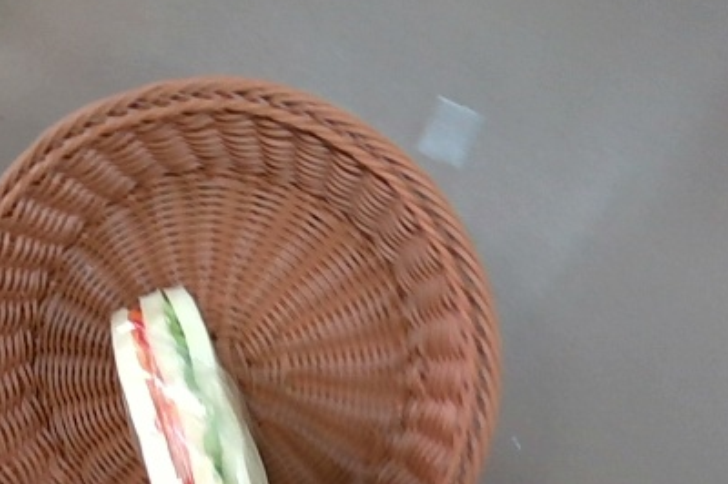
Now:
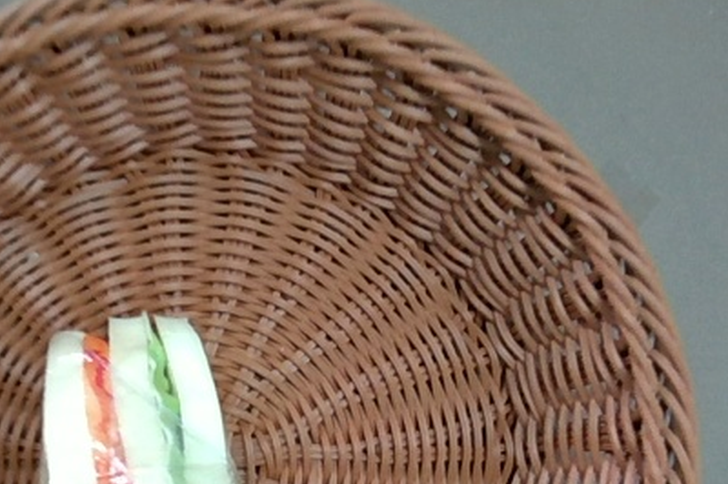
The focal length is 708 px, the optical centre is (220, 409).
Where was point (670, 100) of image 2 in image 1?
[476, 44]
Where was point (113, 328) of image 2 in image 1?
[143, 303]
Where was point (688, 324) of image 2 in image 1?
[519, 198]
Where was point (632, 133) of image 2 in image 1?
[453, 75]
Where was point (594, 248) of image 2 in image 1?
[400, 191]
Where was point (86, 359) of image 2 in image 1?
[131, 327]
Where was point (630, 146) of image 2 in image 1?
[453, 85]
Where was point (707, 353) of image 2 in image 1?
[535, 214]
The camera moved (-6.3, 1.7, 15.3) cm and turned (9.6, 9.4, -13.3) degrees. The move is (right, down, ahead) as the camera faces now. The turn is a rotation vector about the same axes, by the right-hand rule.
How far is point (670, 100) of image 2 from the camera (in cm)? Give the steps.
In image 1: (476, 44)
Lens distortion: small
Corrected for the turn = (476, 44) rotated by (-9.6, -9.4, 13.3) degrees = (395, 243)
Parallax in x = 395 - 670 = -275 px
Pixels from centre = 395 - 220 = 175 px
Depth = (focal length * move right - pixels from centre * move ahead) / parallax = (708 * (-6.3) - 175 * 15.3) / (-275) = (-4460.4 - 2677.5) / (-275) = -7137.9 / (-275) = 26.0 cm
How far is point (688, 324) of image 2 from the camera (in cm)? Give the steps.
In image 1: (519, 198)
Lens distortion: small
Corrected for the turn = (519, 198) rotated by (-9.6, -9.4, 13.3) degrees = (408, 384)
Parallax in x = 408 - 688 = -280 px
Pixels from centre = 408 - 220 = 188 px
Depth = (focal length * move right - pixels from centre * move ahead) / parallax = (708 * (-6.3) - 188 * 15.3) / (-280) = (-4460.4 - 2876.4) / (-280) = -7336.8 / (-280) = 26.2 cm
